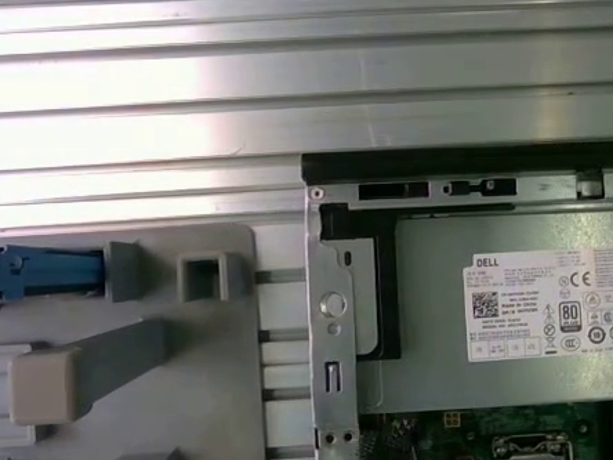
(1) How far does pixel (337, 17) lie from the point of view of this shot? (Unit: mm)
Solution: Around 380 millimeters
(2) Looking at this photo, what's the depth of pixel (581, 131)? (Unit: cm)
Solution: Around 36.5 centimeters
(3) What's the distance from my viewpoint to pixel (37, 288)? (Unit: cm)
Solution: Around 27.4 centimeters
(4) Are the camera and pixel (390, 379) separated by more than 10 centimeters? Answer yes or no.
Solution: Yes
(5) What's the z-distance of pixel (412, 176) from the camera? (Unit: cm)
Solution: Around 20.5 centimeters
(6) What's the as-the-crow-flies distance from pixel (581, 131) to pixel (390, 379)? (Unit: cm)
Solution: Around 25.4 centimeters
